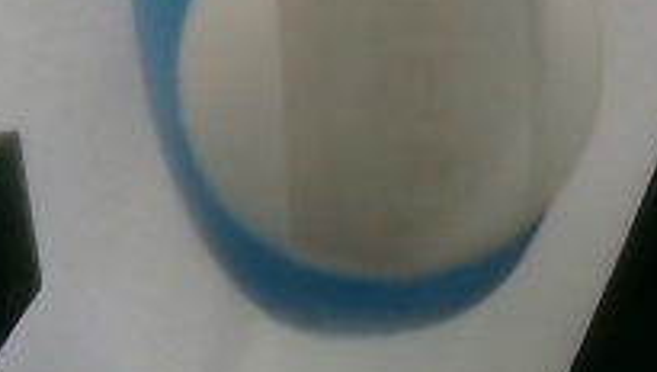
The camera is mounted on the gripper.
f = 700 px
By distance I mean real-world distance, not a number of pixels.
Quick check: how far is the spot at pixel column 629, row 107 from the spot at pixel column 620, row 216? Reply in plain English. 4.2cm or so.
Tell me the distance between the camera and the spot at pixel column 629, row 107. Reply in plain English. About 24.9cm.
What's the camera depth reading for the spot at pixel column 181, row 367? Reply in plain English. Approximately 27.9cm.
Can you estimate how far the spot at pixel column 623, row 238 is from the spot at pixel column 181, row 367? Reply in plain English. It's about 17.7cm.
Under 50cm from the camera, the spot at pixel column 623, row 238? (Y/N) Y
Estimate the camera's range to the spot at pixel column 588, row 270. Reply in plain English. Around 27.1cm.
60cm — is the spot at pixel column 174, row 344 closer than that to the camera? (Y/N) Y
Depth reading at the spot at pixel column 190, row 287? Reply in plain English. 26.7cm, roughly.
